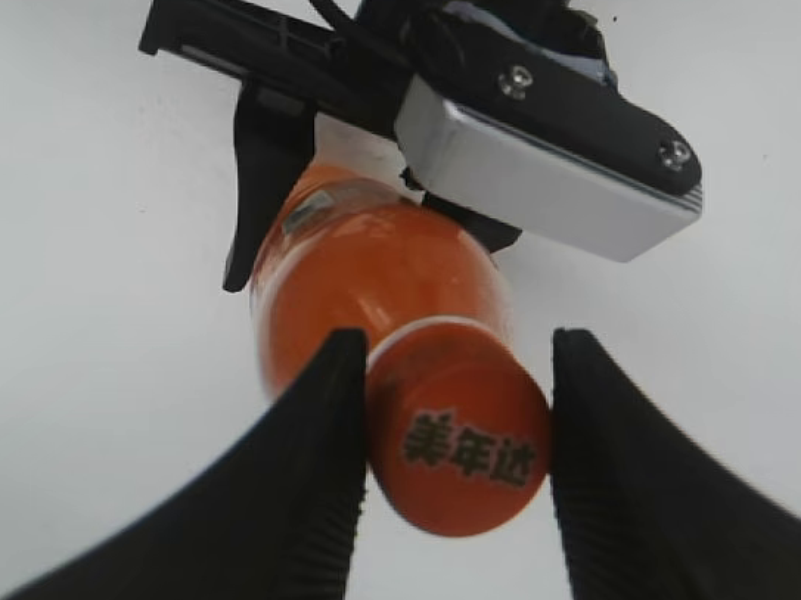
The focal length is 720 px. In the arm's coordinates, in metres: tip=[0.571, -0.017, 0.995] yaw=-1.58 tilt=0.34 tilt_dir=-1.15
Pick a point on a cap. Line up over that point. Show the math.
Cap: pixel (459, 451)
Where the gripper would land: (463, 386)
Gap right in the picture ≈ -0.003 m
Gap up in the picture ≈ -0.007 m
Picture right, in the arm's axes = (cos(yaw), sin(yaw)) = (cos(-1.58), sin(-1.58)) = (-0.009, -1.000)
Picture up, in the arm's axes = (-sin(yaw), cos(yaw)) = (1.000, -0.009)
Move = gap right × picture right + gap up × picture up = -0.003 × (-0.009, -1.000) + (-0.007) × (1.000, -0.009) = (-0.007, 0.003) m
New position = tip + move = (0.571, -0.017) + (-0.007, 0.003) = (0.564, -0.014) m
Length of the move = √((-0.007)² + 0.003²) = 0.008 m
Lined up to begin with (within 0.02 m)? 0.008 < 0.02, so yes
